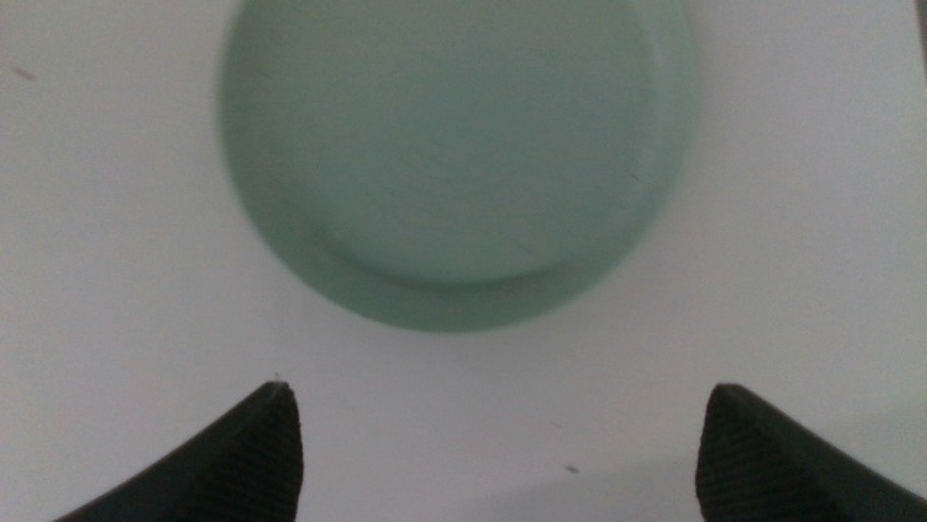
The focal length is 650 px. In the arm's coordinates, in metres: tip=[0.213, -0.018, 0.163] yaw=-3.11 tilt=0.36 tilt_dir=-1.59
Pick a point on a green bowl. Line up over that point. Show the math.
Green bowl: pixel (455, 132)
Spot straight below the gripper: (470, 346)
Offset right in the image ≈ -0.006 m
Offset up in the image ≈ 0.088 m
Image right, in the arm's axes = (cos(yaw), sin(yaw)) = (cos(-3.11), sin(-3.11)) = (-1.000, -0.032)
Image up, in the arm's axes = (-sin(yaw), cos(yaw)) = (0.032, -1.000)
Move = offset right · image right + offset up · image up = -0.006 · (-1.000, -0.032) + 0.088 · (0.032, -1.000) = (0.009, -0.088) m
Goal = tip + move = (0.213, -0.018) + (0.009, -0.088) = (0.222, -0.106) m
Distance to move = √(0.009² + (-0.088)²) = 0.088 m
Lined up to begin with (within 0.02 m)? 0.088 ≥ 0.02, so no
